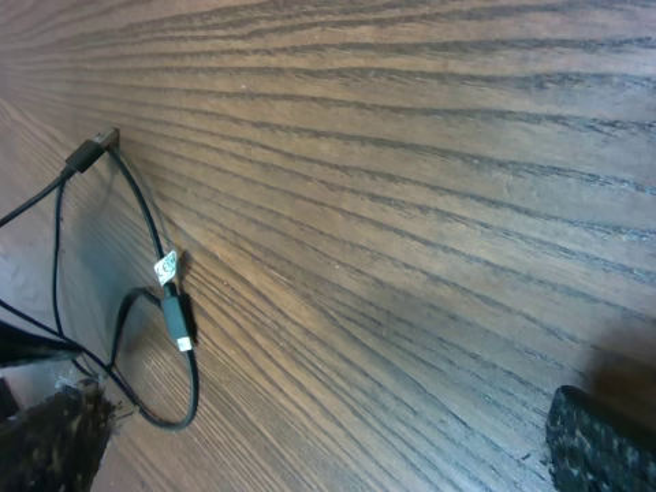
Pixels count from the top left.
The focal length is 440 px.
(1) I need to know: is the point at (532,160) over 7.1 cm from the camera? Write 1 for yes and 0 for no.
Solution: 1
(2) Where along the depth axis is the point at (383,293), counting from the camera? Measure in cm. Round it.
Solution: around 14 cm
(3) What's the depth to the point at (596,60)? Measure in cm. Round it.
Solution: around 9 cm
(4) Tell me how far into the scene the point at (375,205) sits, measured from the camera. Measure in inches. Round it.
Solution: around 5 in
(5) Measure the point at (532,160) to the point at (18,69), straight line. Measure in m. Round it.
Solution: around 0.41 m
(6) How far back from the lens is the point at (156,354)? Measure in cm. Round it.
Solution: around 25 cm
